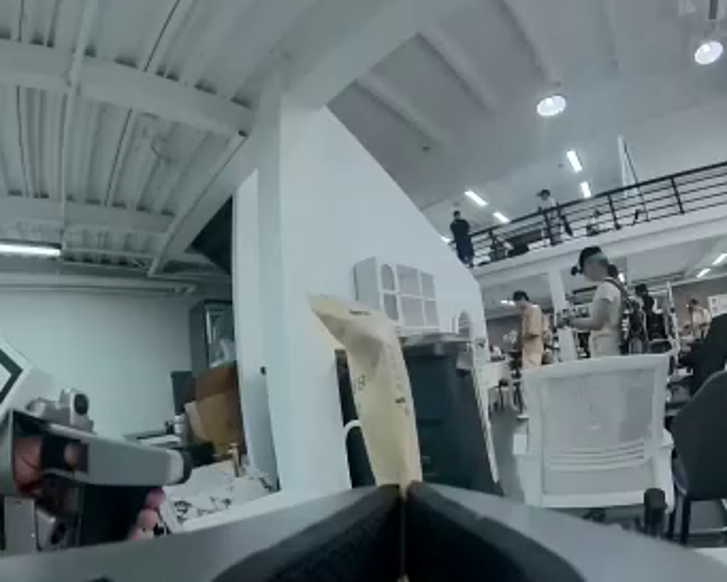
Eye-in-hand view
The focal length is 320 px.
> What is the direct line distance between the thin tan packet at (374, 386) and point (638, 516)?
1.13 m
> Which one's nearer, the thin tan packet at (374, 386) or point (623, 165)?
the thin tan packet at (374, 386)
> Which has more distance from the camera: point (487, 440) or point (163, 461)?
point (487, 440)
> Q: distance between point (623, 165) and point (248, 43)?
6.15 m
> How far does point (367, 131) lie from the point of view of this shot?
5.01 m
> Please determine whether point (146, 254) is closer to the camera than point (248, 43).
nope
